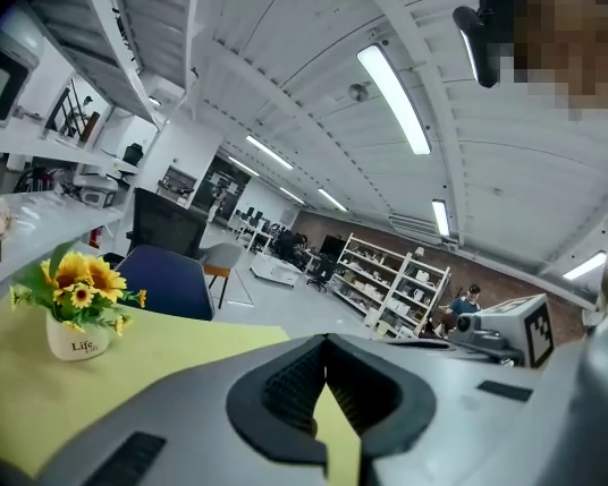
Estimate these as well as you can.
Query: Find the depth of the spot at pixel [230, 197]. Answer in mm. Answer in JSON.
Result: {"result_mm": 4577}
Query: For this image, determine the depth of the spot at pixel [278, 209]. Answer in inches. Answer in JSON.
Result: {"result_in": 194.4}
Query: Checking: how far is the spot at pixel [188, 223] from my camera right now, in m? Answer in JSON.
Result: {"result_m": 0.883}
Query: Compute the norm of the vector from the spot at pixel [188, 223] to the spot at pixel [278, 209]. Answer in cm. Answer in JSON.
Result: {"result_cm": 415.1}
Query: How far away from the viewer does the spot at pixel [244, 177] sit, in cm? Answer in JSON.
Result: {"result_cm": 466.2}
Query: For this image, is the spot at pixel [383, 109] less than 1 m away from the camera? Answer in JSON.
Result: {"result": false}
